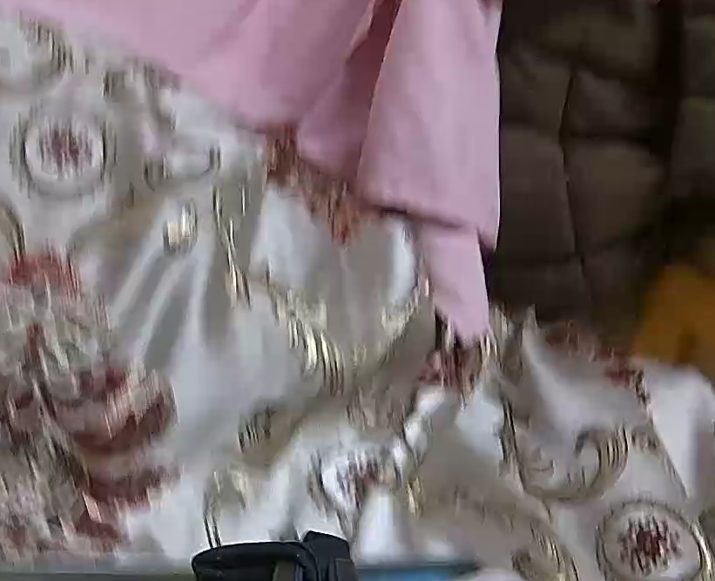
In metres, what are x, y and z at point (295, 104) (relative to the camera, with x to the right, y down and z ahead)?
(-0.066, -0.209, 0.707)

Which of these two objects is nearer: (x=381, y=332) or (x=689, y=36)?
(x=381, y=332)

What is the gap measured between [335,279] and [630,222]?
0.304 m

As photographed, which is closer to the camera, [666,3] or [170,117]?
[170,117]

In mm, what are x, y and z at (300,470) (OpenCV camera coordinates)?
(-32, 100, 353)

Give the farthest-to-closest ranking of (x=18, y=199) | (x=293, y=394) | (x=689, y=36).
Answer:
(x=689, y=36), (x=293, y=394), (x=18, y=199)

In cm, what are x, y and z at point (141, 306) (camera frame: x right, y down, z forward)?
(-10.7, 0.6, 31.4)

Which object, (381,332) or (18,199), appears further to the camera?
(381,332)

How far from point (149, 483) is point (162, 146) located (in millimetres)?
199

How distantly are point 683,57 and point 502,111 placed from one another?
186mm

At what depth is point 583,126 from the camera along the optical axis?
594mm

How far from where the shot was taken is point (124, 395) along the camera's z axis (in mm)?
301

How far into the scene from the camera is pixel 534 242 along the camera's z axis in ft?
1.884

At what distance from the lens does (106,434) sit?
295mm

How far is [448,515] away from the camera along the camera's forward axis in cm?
36.3

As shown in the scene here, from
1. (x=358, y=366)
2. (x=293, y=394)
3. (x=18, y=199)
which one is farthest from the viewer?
(x=358, y=366)

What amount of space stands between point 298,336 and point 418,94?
264 mm

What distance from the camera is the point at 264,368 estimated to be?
34.3cm

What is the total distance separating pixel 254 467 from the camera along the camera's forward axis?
0.340 meters

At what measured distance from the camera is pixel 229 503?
327 mm

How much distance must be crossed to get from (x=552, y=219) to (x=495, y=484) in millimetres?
253

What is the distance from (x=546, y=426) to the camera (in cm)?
45.2

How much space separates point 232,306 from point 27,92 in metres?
0.191
